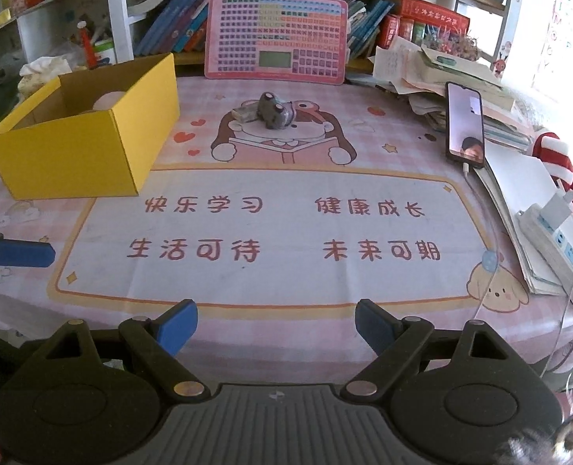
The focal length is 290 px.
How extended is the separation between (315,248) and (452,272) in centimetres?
15.5

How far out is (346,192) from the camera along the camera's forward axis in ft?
1.149

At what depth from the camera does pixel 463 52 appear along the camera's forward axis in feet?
1.800

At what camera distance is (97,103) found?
0.355 m

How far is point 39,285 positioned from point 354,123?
516 mm

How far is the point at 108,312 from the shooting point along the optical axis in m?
0.222

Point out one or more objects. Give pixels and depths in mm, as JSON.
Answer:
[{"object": "grey toy", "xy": [272, 110], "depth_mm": 413}, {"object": "yellow box", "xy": [87, 137], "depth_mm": 249}]

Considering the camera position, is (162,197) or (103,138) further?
(162,197)

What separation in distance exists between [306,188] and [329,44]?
43.0cm

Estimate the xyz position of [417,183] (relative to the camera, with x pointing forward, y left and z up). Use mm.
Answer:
(377, -183, 68)

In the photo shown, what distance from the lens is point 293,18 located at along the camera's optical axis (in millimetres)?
526

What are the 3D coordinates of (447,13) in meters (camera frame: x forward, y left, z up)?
(0.525, -0.435, 0.578)

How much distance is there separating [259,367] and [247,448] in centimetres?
18.3

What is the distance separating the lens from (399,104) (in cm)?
56.6

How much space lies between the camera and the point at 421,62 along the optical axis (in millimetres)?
474

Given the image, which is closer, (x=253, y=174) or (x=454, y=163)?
(x=253, y=174)

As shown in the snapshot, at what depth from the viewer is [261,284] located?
259 millimetres

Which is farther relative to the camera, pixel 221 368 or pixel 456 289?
pixel 456 289
